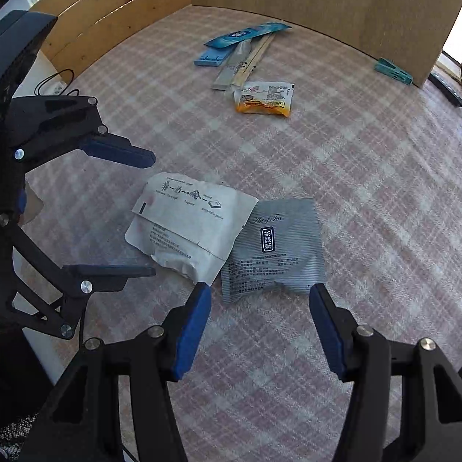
If the robot picked up the white pouch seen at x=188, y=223, would it need to carry it left or right to reach the grey tea packet? Right
Based on the image, is the grey tea packet more than 40 mm across? Answer yes or no. Yes
